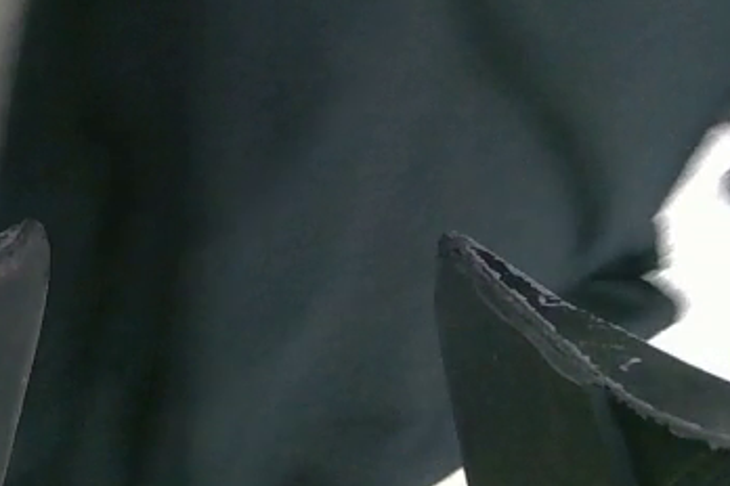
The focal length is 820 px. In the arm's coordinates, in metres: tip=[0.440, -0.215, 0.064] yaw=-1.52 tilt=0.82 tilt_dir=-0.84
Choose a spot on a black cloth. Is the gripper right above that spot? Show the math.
Black cloth: pixel (401, 63)
Spot straight below the gripper: (148, 190)
Gap right in the image ≈ 0.064 m
Gap up in the image ≈ 0.019 m
Image right, in the arm's axes = (cos(yaw), sin(yaw)) = (cos(-1.52), sin(-1.52)) = (0.051, -0.999)
Image up, in the arm's axes = (-sin(yaw), cos(yaw)) = (0.999, 0.051)
Move = gap right × image right + gap up × image up = 0.064 × (0.051, -0.999) + 0.019 × (0.999, 0.051) = (0.022, -0.063) m
Goal = tip + move = (0.440, -0.215) + (0.022, -0.063) = (0.462, -0.278) m
Distance to move = √(0.022² + (-0.063)²) = 0.067 m
Lined up (within 0.02 m)? 0.067 ≥ 0.02, so no
